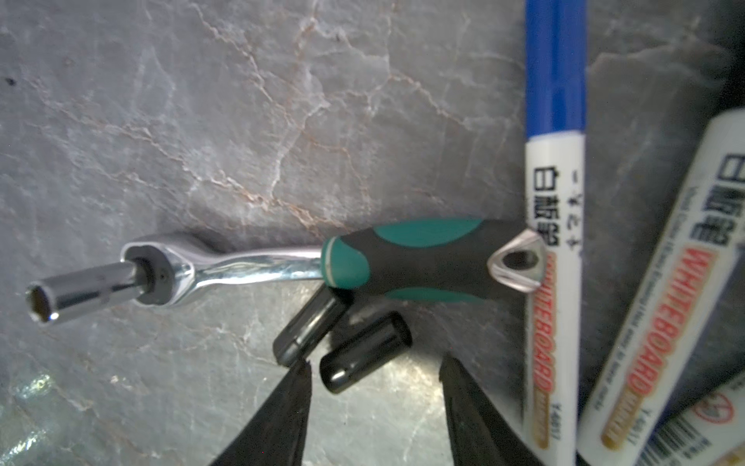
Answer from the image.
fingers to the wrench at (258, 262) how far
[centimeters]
Approx. 5.6 cm
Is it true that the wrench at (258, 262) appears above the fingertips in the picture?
Yes
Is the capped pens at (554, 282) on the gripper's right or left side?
Right
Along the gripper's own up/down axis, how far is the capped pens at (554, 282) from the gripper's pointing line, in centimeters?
Up by 4.1 cm
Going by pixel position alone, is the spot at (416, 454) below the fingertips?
Yes
